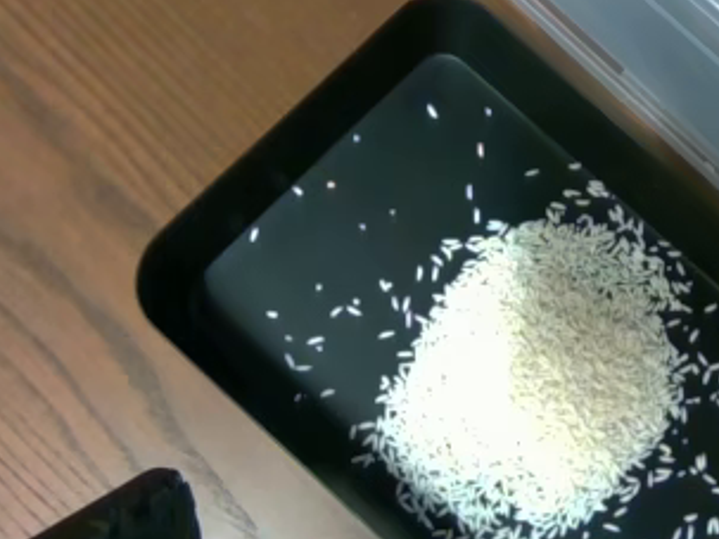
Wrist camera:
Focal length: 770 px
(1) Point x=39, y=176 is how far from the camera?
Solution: 367 mm or so.
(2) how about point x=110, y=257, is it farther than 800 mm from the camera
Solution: no
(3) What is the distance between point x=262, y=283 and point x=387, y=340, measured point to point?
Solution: ~60 mm
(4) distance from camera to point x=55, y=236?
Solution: Estimated at 361 mm.
